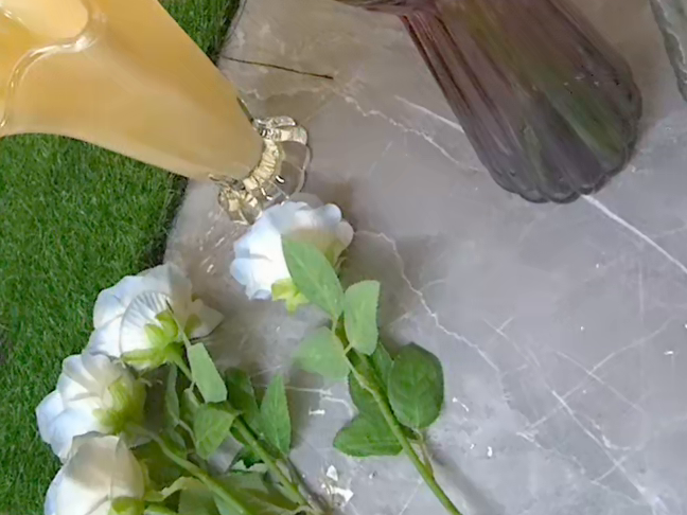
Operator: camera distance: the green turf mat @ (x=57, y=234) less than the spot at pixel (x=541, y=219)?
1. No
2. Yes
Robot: 1
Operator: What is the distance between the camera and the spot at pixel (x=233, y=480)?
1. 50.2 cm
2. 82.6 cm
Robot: 1
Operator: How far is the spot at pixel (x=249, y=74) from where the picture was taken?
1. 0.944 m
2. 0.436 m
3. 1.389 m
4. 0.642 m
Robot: 4
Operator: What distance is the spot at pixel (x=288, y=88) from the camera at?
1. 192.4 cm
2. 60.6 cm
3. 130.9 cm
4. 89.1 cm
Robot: 2
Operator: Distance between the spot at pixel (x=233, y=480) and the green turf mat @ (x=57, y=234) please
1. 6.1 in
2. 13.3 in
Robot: 2
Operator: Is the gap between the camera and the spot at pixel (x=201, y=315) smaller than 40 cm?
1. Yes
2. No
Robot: 2
